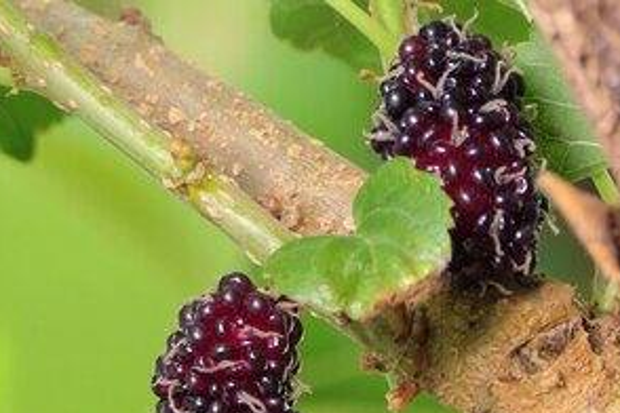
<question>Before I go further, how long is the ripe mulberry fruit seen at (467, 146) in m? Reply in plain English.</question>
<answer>The overall length of the ripe mulberry fruit seen at (467, 146) works out to 0.026 m.</answer>
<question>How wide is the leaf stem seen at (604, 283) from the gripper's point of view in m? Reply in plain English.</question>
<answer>The true width of the leaf stem seen at (604, 283) is 0.002 m.</answer>
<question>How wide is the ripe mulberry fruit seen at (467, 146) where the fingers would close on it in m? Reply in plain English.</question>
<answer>From the image, the width of the ripe mulberry fruit seen at (467, 146) is estimated at 0.014 m.</answer>
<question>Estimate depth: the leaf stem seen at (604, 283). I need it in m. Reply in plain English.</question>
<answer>Relative to the camera, the leaf stem seen at (604, 283) sits at a depth of 0.248 m.</answer>
